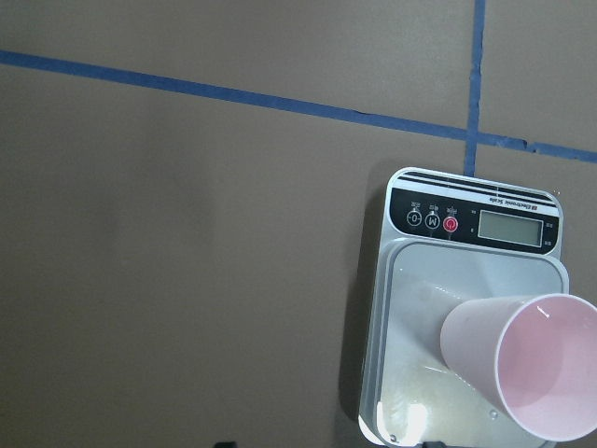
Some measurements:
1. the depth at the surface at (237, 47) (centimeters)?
~34.0 centimeters
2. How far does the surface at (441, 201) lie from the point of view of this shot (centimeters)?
~33.3 centimeters
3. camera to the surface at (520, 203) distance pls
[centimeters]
~34.2 centimeters
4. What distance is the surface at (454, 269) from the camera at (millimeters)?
~315 millimeters
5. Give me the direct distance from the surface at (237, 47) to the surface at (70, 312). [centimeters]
~23.4 centimeters
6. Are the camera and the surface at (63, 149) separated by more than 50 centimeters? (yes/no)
No
